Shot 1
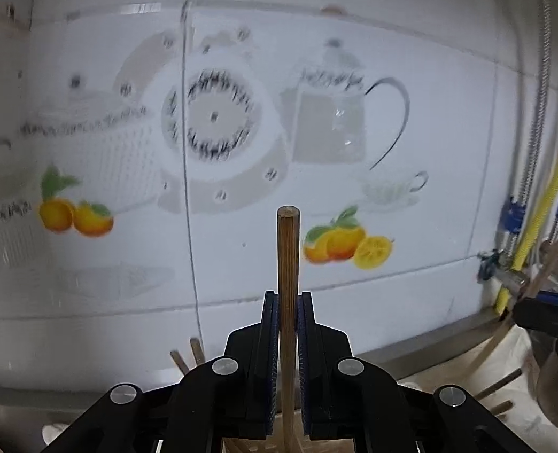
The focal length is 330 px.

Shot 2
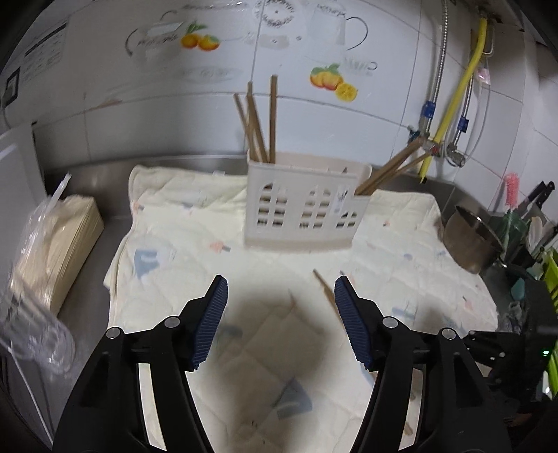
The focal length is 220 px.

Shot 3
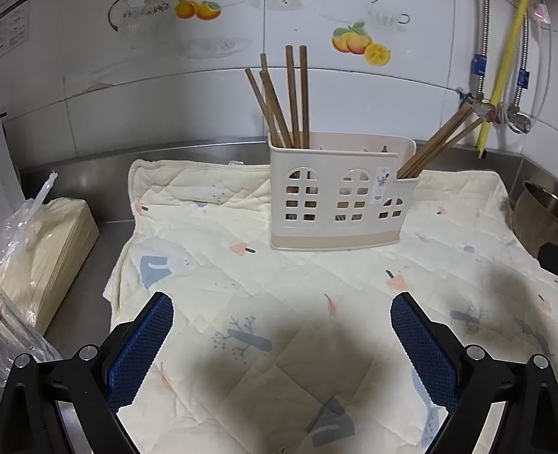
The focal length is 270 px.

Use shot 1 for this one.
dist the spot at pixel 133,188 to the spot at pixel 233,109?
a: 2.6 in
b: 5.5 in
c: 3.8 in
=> c
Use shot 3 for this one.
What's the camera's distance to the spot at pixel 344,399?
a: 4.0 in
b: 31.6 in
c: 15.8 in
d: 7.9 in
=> d
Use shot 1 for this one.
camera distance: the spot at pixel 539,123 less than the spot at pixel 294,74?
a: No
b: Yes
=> a
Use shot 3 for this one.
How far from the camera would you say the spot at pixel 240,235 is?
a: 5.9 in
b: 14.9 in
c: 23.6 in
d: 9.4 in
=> b
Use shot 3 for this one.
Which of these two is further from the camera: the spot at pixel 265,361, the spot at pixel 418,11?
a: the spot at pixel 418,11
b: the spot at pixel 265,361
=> a
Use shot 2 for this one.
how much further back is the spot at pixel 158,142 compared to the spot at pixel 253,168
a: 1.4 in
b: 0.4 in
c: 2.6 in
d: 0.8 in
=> c
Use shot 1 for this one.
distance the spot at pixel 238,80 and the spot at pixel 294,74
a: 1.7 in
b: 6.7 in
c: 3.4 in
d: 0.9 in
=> a
